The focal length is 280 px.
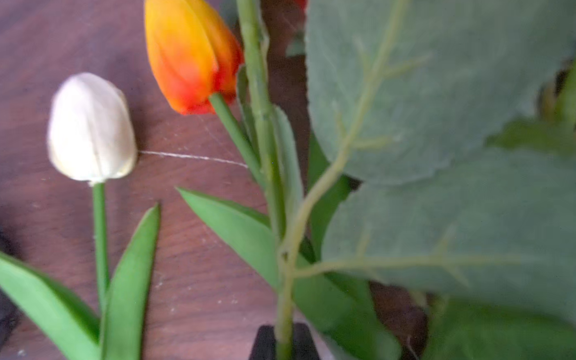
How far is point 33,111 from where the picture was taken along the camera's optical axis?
0.17 metres

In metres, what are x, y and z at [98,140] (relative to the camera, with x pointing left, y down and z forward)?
(0.091, -0.018, 0.126)

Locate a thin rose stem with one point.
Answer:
(284, 307)

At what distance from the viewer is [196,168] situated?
14.4 centimetres

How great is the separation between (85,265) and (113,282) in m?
0.04

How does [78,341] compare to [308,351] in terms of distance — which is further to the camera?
[78,341]

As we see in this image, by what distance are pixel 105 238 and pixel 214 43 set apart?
10.7 centimetres

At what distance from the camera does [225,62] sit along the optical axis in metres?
0.10

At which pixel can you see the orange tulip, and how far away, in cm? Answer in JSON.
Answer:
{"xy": [189, 49], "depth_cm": 10.0}

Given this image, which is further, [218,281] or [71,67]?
[71,67]

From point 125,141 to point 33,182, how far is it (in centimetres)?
9.8

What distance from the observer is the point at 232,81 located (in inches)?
4.19

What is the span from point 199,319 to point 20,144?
168mm

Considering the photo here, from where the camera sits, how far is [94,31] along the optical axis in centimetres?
16.7

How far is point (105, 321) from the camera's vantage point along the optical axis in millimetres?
128

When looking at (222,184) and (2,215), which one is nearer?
(222,184)

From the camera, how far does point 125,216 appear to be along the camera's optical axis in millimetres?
152

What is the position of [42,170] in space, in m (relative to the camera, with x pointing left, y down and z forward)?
(0.160, -0.006, 0.169)

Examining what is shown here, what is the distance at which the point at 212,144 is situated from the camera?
5.60 inches
